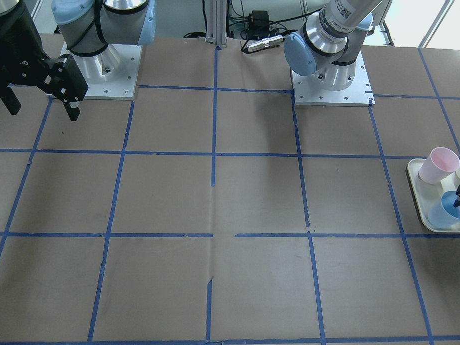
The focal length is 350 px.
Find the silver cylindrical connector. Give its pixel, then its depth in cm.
(268, 41), 118.1 cm
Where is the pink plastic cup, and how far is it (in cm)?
(441, 161), 93.7 cm
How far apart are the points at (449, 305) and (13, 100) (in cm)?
95.0
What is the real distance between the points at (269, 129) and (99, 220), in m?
0.525
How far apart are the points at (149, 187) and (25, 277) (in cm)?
34.0
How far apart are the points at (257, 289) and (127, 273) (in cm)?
29.9
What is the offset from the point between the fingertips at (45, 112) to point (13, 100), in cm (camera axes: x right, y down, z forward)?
-4.2, -1.5, -1.0
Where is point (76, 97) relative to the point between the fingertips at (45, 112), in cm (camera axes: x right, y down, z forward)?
7.1, -1.0, -5.0
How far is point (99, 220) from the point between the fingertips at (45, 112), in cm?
38.4
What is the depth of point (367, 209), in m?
0.906
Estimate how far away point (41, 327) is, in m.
0.733
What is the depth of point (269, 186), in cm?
93.2
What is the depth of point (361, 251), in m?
0.853
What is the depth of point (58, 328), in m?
0.732
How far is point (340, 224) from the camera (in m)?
0.882
